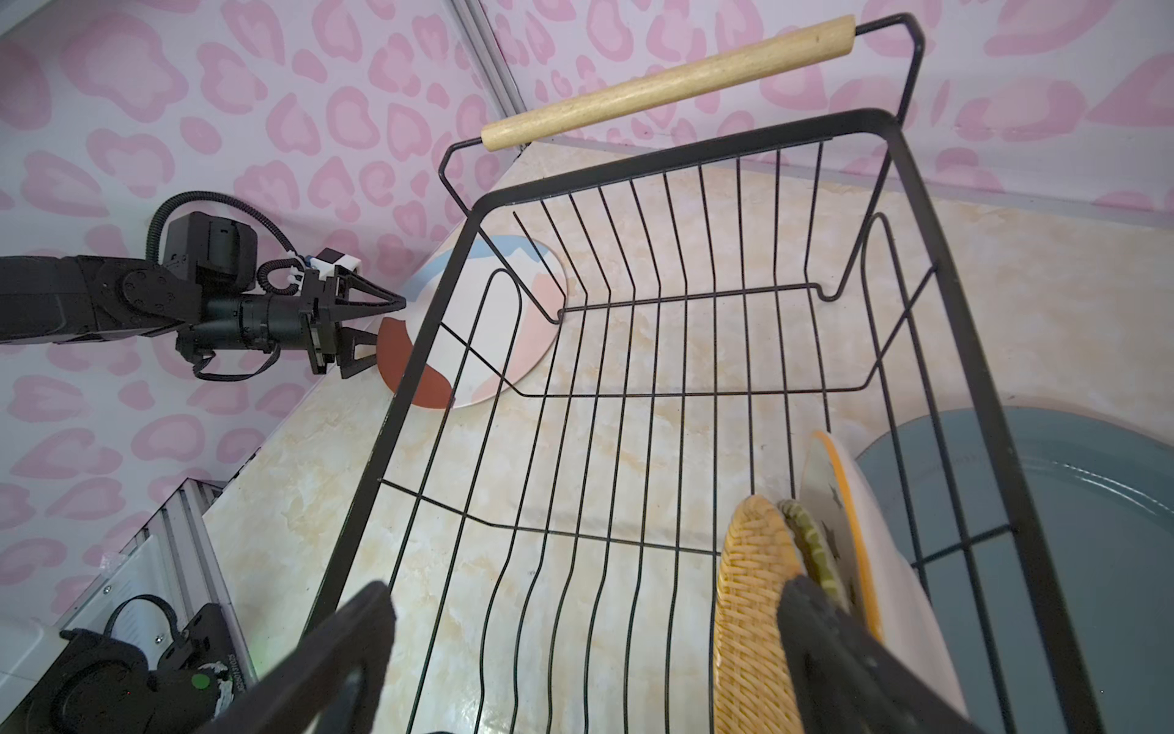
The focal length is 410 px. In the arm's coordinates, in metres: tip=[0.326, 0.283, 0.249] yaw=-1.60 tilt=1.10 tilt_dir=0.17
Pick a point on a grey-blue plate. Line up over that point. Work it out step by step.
Grey-blue plate: pixel (1055, 507)
Where the gripper would land: (705, 644)
Error right in the image ≈ 0.219 m
Error up in the image ≈ 0.061 m
Image right, in the arm's axes = (cos(yaw), sin(yaw)) = (cos(-1.60), sin(-1.60)) = (-0.029, -1.000)
Image up, in the arm's axes = (-sin(yaw), cos(yaw)) = (1.000, -0.029)
Move = error right * image right + error up * image up = 0.219 * (-0.029, -1.000) + 0.061 * (1.000, -0.029) = (0.055, -0.221) m
New position = tip + move = (0.326, 0.283) + (0.055, -0.221) = (0.381, 0.062) m
Length of the move = sqrt(0.055^2 + (-0.221)^2) = 0.228 m
Lined up before moving (within 0.02 m)? 0.228 >= 0.02, so no
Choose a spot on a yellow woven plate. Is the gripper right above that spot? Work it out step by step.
Yellow woven plate: pixel (755, 610)
Where the gripper would land: (705, 644)
Error right in the image ≈ 0.037 m
Error up in the image ≈ 0.008 m
Image right, in the arm's axes = (cos(yaw), sin(yaw)) = (cos(-1.60), sin(-1.60)) = (-0.029, -1.000)
Image up, in the arm's axes = (-sin(yaw), cos(yaw)) = (1.000, -0.029)
Move = error right * image right + error up * image up = 0.037 * (-0.029, -1.000) + 0.008 * (1.000, -0.029) = (0.007, -0.037) m
New position = tip + move = (0.326, 0.283) + (0.007, -0.037) = (0.333, 0.246) m
Length of the move = sqrt(0.007^2 + (-0.037)^2) = 0.038 m
Lined up (within 0.02 m)? 0.038 >= 0.02, so no
